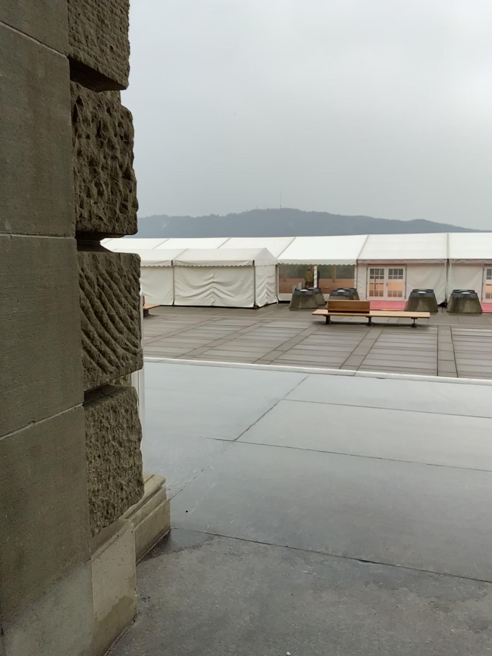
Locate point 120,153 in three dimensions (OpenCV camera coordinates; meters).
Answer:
(-0.42, -0.57, 1.81)

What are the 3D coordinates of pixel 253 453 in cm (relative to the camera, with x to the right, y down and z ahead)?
(5, 92, 394)

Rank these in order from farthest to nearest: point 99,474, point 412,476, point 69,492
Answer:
point 412,476
point 99,474
point 69,492

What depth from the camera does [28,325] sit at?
4.79 feet

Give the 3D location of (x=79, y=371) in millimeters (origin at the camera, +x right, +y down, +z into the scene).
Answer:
(-512, 139, 1672)

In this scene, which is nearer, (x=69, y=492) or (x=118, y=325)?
(x=69, y=492)

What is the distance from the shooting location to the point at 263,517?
2.96 m

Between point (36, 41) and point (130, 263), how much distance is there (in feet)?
2.53

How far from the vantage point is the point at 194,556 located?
259 cm

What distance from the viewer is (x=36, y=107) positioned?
1455mm

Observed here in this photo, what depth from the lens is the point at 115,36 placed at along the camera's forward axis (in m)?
1.78

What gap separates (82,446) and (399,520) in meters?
1.92

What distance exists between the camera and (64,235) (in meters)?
1.59

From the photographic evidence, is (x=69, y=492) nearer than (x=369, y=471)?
Yes

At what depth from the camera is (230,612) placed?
2.17 m

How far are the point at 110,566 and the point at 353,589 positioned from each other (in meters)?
1.04

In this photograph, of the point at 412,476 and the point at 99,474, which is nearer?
the point at 99,474

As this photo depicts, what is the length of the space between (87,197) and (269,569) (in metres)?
1.79

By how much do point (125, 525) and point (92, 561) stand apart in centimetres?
25

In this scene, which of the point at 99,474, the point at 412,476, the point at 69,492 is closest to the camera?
the point at 69,492

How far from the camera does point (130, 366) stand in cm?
202

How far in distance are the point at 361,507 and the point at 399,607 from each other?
2.89 ft

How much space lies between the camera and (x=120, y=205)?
1.82 meters
